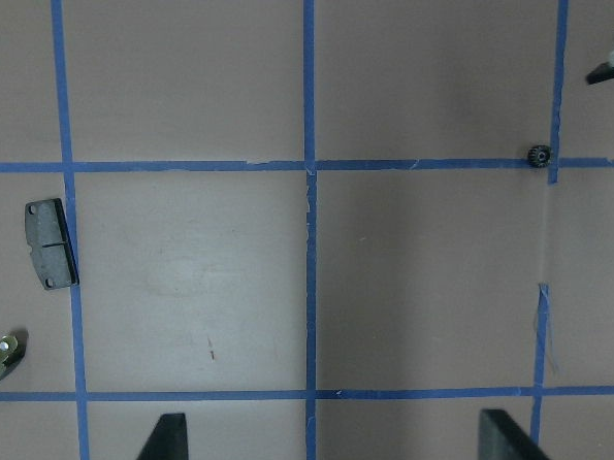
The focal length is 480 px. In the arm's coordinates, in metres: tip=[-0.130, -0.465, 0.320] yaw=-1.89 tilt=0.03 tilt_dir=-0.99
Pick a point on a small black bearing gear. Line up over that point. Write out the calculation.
Small black bearing gear: pixel (539, 157)
Spot straight below the gripper: (301, 277)
Gap right in the picture ≈ 0.234 m
Gap up in the picture ≈ 0.116 m
Picture right, in the arm's axes = (cos(yaw), sin(yaw)) = (cos(-1.89), sin(-1.89)) = (-0.314, -0.949)
Picture up, in the arm's axes = (-sin(yaw), cos(yaw)) = (0.949, -0.314)
Move = gap right * picture right + gap up * picture up = 0.234 * (-0.314, -0.949) + 0.116 * (0.949, -0.314) = (0.037, -0.258) m
Goal = tip + move = (-0.130, -0.465) + (0.037, -0.258) = (-0.093, -0.723) m
Distance to move = sqrt(0.037^2 + (-0.258)^2) = 0.261 m
Already lined up (within 0.02 m)? 0.261 >= 0.02, so no
